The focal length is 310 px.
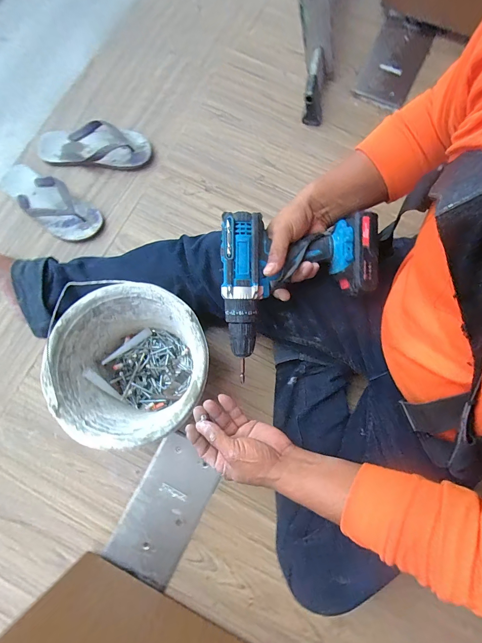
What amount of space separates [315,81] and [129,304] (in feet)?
2.002

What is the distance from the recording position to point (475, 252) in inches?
9.16

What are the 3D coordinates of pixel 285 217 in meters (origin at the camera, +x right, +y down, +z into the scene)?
(0.058, -0.134, 0.409)

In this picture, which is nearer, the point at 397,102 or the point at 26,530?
the point at 26,530

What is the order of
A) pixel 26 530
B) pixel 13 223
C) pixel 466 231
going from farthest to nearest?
pixel 13 223, pixel 26 530, pixel 466 231

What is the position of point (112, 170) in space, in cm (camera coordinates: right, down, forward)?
(-28.6, -33.6, 71.9)

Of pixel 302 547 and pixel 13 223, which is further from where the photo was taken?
pixel 13 223

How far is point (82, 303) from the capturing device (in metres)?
0.508

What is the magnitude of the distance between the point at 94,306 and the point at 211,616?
0.558 meters

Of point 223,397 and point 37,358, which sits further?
point 37,358

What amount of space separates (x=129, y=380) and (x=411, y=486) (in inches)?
18.65

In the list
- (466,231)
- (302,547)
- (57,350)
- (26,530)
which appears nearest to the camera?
(466,231)

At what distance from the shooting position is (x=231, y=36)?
2.695ft

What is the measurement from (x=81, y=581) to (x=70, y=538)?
0.102 m

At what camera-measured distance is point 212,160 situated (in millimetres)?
724

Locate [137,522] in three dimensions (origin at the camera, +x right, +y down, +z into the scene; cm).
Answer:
(-18.7, 36.4, 56.3)

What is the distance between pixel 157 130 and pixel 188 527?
826 millimetres

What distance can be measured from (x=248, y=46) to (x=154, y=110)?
30.9 cm

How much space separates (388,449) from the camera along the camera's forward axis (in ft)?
1.393

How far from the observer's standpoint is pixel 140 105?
768 mm

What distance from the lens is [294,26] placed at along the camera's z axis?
0.817m

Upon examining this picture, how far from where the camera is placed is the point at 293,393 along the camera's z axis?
0.549 metres

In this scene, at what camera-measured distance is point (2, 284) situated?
23.52 inches
